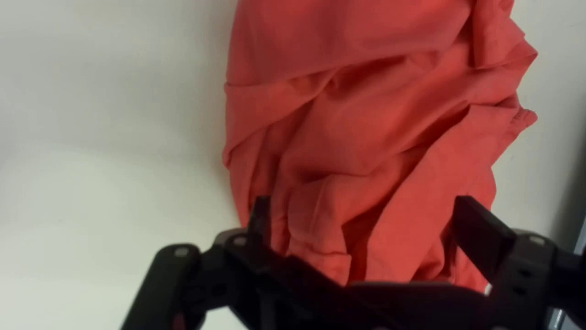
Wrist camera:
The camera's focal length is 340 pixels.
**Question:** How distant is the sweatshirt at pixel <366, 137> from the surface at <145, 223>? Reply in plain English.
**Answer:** Measured point to point, the surface at <145, 223> and the sweatshirt at pixel <366, 137> are 6.1 inches apart.

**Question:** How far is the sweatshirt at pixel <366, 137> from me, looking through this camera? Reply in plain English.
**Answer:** Relative to the camera, the sweatshirt at pixel <366, 137> sits at a depth of 8.1 inches.

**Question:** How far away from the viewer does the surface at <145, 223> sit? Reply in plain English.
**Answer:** Judging by eye, the surface at <145, 223> is 8.8 inches from the camera.

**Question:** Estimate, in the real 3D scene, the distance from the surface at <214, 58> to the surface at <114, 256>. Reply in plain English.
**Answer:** The distance of the surface at <214, 58> from the surface at <114, 256> is about 5.7 inches.

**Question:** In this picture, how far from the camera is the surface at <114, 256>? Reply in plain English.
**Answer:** The range from the camera to the surface at <114, 256> is 8.7 inches.

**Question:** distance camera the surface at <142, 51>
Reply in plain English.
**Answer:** The z-distance from the camera to the surface at <142, 51> is 8.2 inches.

